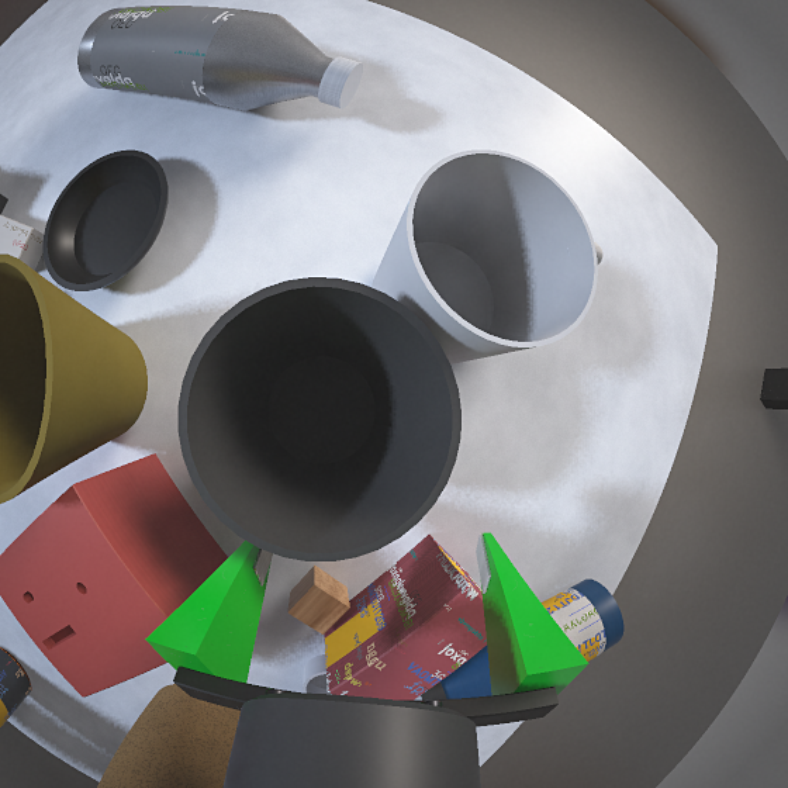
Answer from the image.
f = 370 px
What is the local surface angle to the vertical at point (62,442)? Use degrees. 8 deg
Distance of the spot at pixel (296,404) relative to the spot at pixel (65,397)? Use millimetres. 110 mm
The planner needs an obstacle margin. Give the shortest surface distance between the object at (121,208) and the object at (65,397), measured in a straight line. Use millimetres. 14 mm
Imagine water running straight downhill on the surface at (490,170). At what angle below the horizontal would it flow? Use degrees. 90 deg
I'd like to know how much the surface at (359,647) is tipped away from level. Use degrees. 90 deg
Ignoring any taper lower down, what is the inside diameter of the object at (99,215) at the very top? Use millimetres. 80 mm
